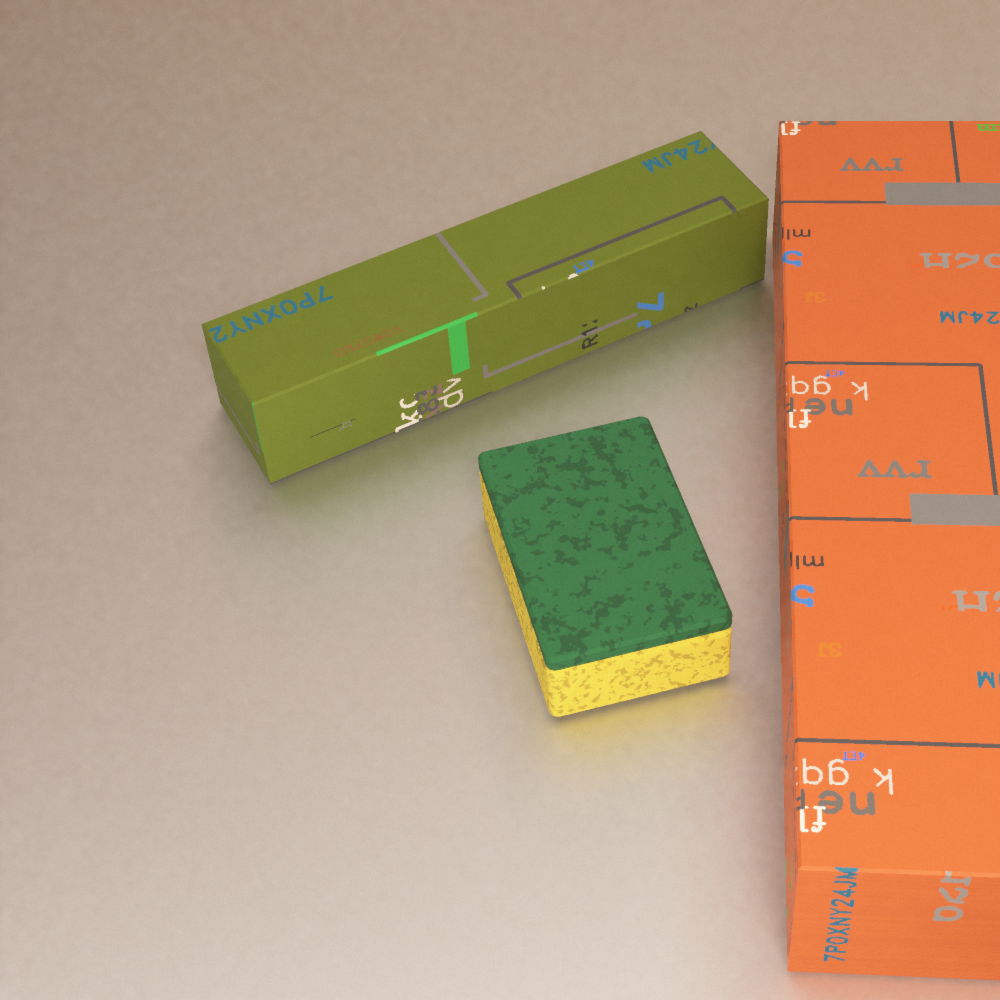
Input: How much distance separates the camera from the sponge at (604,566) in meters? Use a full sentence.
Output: The estimated depth of the sponge at (604,566) from the camera is 0.584 m.
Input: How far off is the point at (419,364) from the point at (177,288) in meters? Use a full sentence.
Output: From the point at (177,288) to the point at (419,364) it is 0.125 m.
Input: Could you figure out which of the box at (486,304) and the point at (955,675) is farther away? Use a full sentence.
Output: Ranking the box at (486,304) and the point at (955,675) by depth, the farther comes out as the box at (486,304).
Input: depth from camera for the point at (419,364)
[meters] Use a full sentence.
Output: The scene depth at the point at (419,364) is 0.650 m.
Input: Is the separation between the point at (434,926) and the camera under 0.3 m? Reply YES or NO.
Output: NO
